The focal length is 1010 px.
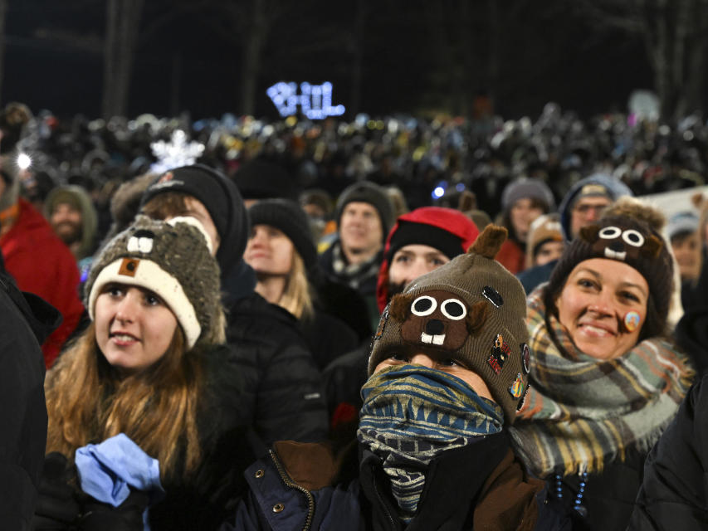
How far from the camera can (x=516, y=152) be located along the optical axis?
15358mm

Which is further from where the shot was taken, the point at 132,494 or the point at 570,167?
the point at 570,167

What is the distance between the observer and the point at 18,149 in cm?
535

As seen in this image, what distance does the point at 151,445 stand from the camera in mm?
2858

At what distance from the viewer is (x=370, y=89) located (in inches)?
1634

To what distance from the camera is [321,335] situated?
15.0 ft

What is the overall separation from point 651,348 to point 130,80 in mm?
36224

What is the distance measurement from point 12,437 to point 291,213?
322 centimetres

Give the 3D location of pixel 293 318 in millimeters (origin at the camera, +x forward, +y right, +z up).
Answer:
(3606, -217, -189)

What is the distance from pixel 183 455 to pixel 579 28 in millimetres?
42799

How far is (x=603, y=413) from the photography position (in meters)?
3.00

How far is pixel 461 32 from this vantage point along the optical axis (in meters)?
39.2

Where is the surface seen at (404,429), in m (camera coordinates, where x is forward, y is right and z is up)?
(2.20, 0.11, -0.36)

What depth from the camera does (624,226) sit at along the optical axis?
3.33 m

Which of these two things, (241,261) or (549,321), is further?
(241,261)

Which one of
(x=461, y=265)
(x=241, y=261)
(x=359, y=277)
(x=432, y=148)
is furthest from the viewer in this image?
(x=432, y=148)

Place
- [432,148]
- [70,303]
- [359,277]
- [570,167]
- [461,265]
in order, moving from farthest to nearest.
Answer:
[432,148] > [570,167] > [359,277] > [70,303] > [461,265]

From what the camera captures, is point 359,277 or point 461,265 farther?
point 359,277

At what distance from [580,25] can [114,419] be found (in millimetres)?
42592

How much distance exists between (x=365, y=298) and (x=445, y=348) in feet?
10.2

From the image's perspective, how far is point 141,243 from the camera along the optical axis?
308 cm

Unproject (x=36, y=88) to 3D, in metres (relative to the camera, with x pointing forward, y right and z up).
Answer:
(35.49, -11.18, 6.23)

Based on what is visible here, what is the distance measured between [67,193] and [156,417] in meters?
4.54
